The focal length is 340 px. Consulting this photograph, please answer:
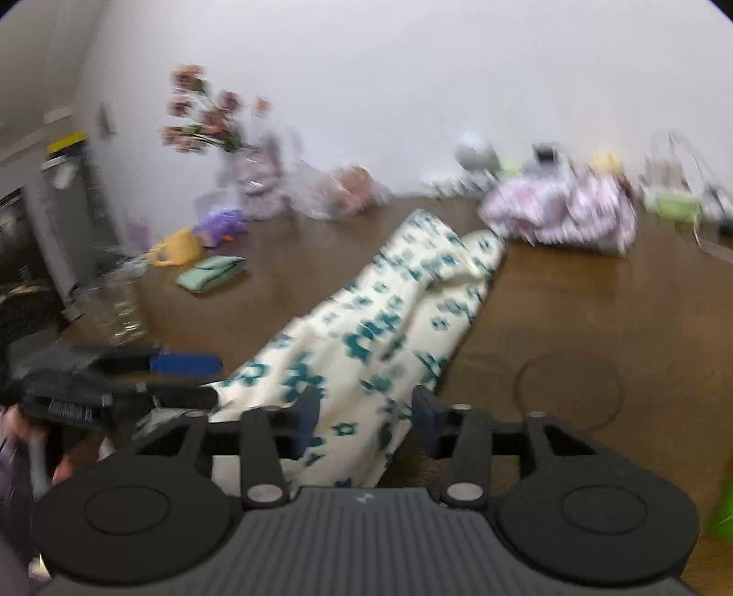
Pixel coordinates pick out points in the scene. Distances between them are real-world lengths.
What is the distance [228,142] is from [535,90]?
0.875 meters

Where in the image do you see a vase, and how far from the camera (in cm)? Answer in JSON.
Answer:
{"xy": [258, 177], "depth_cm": 98.1}

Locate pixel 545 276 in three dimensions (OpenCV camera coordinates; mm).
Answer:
(185, -37, 328)

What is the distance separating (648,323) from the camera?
0.718 feet

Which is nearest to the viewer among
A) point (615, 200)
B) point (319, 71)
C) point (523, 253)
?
point (615, 200)

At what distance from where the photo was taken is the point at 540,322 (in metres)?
0.266

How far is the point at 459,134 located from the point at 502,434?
76.1 centimetres

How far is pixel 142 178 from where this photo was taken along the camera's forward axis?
5.571 feet

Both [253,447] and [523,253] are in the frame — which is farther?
[523,253]

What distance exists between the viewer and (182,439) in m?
0.076

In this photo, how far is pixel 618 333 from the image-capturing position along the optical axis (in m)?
0.224

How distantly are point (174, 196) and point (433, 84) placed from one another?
152.1 cm

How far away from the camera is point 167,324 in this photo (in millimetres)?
466

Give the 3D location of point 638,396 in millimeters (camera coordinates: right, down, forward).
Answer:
(176, 56, 169)

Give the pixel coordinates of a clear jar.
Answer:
[114,307]

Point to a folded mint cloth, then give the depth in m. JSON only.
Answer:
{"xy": [210, 273], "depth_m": 0.571}

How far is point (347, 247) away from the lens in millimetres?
556

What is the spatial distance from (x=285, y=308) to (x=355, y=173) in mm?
495

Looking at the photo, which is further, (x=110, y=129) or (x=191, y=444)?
(x=110, y=129)

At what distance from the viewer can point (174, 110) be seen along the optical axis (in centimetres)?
80.7
